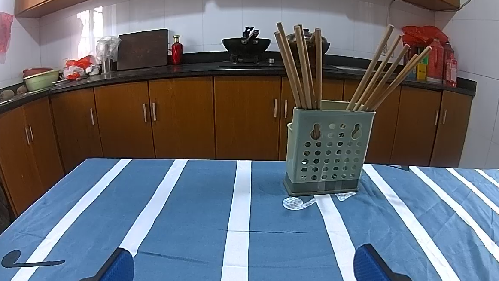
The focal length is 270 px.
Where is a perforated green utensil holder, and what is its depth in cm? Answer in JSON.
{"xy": [327, 140], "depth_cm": 38.8}
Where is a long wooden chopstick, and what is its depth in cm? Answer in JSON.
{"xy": [372, 105], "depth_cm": 36.7}
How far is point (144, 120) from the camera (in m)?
1.498
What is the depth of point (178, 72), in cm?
139.8
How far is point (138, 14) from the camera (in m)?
1.713
